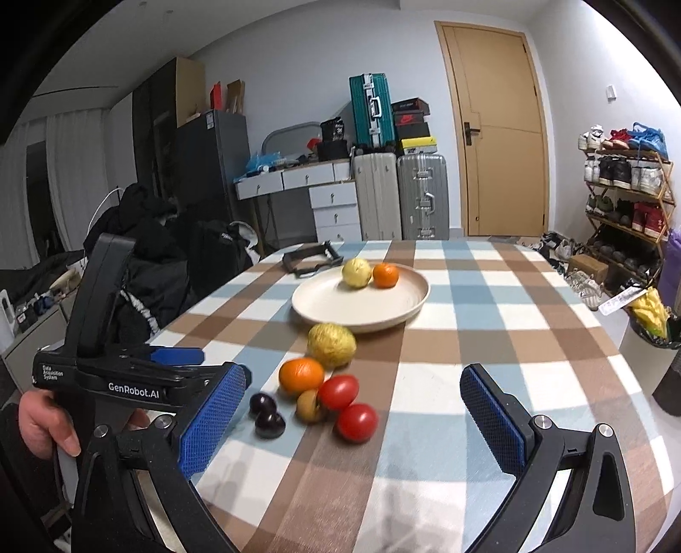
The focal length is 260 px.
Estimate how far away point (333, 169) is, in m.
1.982
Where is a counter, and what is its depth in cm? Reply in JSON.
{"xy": [490, 298], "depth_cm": 37.3}
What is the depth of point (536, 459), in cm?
4.8
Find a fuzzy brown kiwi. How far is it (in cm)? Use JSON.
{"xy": [311, 406], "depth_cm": 20.6}
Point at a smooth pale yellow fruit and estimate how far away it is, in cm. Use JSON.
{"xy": [356, 274], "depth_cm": 43.0}
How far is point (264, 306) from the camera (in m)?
0.439
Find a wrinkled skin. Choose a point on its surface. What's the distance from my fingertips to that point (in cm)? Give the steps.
Where the fingertips would meet: pixel (354, 366), depth ≈ 12.9 cm
Wrinkled skin: pixel (331, 345), depth ≈ 25.9 cm
Ahead = object depth - fingertip depth = 25.9 - 12.9 = 13.0 cm
Right of the fingertips ≈ -2.2 cm
Down from the fingertips ≈ 1.5 cm
Distance = √(ahead² + right² + down²) = √(13.0² + (-2.2)² + 1.5²) = 13.3 cm
